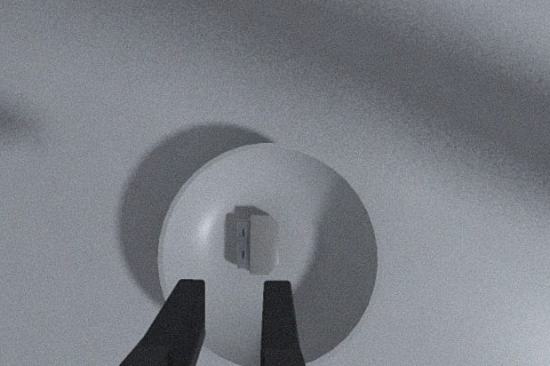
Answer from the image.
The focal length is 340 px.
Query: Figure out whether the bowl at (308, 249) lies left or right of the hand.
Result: Right
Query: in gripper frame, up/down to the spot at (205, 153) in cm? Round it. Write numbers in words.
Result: Up: four centimetres
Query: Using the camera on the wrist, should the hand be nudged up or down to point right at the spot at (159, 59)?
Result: Up
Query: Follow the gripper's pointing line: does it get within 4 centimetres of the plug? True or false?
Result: True
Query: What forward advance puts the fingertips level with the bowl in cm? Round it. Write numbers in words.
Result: Twelve centimetres
